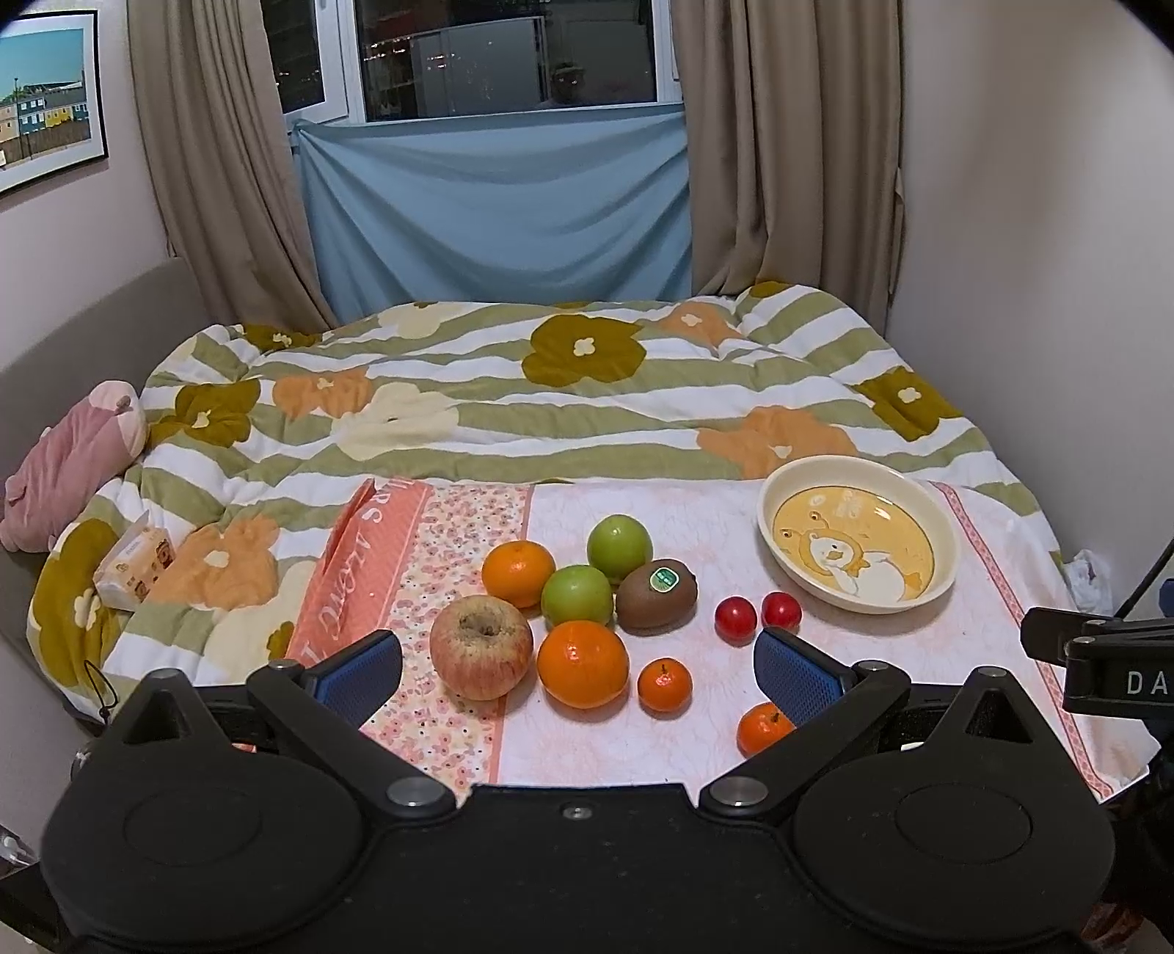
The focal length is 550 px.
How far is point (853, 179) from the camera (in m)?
1.16
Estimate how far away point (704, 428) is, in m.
0.92
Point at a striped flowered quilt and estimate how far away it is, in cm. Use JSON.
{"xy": [271, 425], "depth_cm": 98.2}
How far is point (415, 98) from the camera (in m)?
1.19
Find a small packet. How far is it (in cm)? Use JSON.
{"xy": [136, 561], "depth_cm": 63.5}
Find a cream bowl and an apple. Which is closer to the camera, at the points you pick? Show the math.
Cream bowl: pixel (800, 475), depth ~ 50.4 cm
Apple: pixel (478, 641), depth ~ 33.8 cm
Depths: 33.8 < 50.4
Closer to the camera: apple
